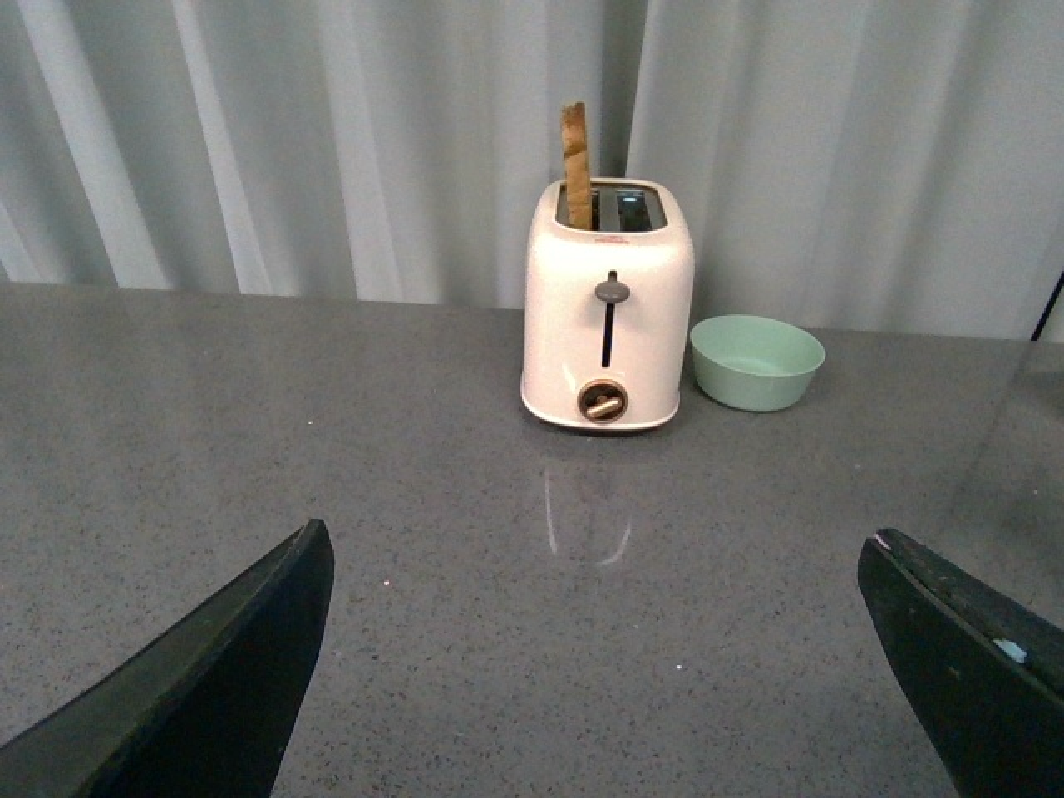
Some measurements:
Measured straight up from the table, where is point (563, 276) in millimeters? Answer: roughly 143 mm
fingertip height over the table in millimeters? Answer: roughly 242 mm
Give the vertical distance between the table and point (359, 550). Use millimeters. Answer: roughly 0 mm
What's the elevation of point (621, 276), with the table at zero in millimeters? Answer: roughly 147 mm
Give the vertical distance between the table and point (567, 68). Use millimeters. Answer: roughly 261 mm
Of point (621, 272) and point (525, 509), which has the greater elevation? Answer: point (621, 272)
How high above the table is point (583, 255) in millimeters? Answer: roughly 158 mm
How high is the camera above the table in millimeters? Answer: roughly 313 mm
